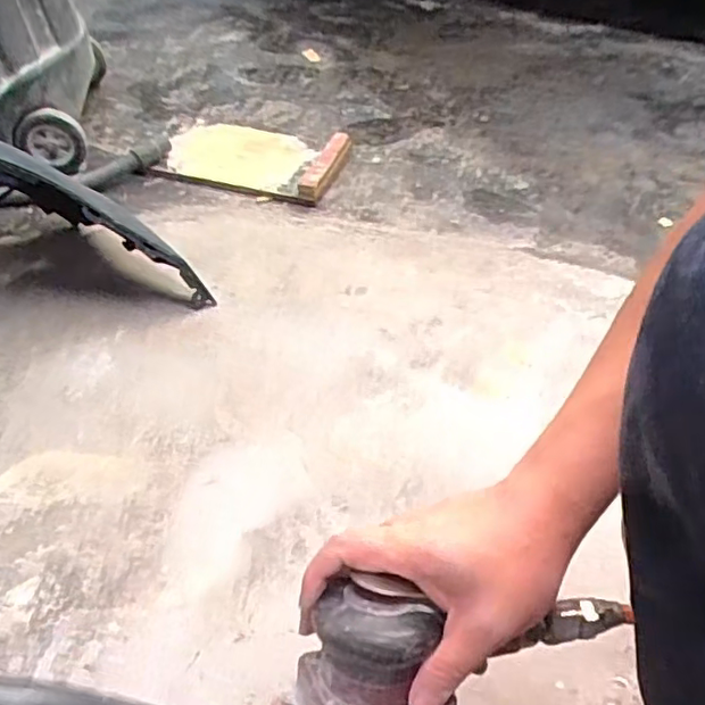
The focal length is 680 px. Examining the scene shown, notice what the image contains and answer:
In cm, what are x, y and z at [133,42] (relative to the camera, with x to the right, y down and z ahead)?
(-70.1, -99.2, 218.4)

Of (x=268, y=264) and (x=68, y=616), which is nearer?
(x=68, y=616)

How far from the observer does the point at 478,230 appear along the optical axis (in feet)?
4.026

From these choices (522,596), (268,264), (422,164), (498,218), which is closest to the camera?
(522,596)

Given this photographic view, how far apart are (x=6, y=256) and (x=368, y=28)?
141.5cm

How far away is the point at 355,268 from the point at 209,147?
617 millimetres

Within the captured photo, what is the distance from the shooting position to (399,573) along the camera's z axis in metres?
0.342

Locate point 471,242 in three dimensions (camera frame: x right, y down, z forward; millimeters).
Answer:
(207, -191, 1186)

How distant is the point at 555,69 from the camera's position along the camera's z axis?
184.7cm

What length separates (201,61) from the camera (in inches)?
79.25

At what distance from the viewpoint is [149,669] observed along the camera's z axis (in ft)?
1.779

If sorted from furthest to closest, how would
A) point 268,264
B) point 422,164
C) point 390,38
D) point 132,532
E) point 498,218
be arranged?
point 390,38 > point 422,164 > point 498,218 > point 268,264 > point 132,532

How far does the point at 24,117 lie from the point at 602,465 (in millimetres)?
1465

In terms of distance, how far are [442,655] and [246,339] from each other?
0.650 meters

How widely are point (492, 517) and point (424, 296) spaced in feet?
2.191

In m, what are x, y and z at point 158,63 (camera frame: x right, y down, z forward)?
(-0.578, -0.863, 2.034)

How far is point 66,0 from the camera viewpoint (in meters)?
1.479

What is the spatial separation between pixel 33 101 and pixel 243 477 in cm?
109.7

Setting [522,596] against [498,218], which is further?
[498,218]

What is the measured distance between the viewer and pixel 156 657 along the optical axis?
552mm

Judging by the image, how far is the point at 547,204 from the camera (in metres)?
1.299

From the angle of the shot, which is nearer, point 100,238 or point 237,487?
point 237,487

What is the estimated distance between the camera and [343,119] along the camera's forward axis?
1.645m
